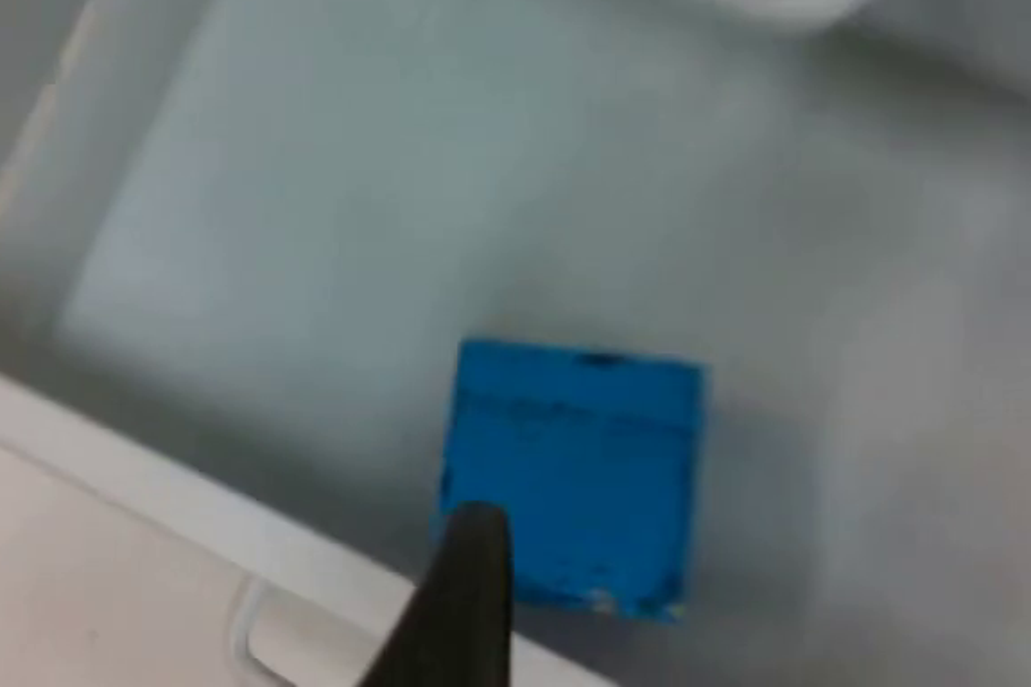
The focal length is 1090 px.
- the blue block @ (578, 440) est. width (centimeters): 5.1
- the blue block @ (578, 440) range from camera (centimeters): 22.6
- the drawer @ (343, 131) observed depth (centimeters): 29.7
